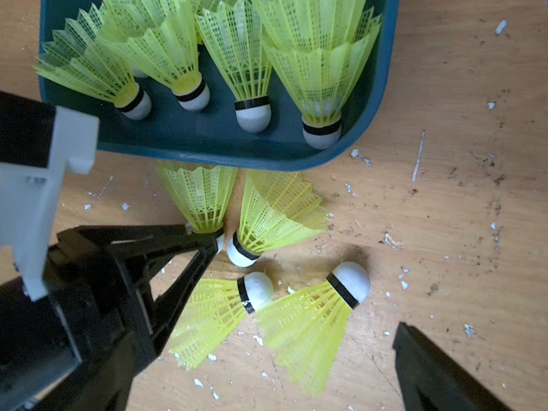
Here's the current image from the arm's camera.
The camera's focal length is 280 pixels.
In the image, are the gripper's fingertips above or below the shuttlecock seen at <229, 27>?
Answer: below
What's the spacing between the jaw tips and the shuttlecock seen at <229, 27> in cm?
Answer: 16.3 centimeters
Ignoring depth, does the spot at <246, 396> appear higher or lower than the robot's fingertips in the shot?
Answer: lower
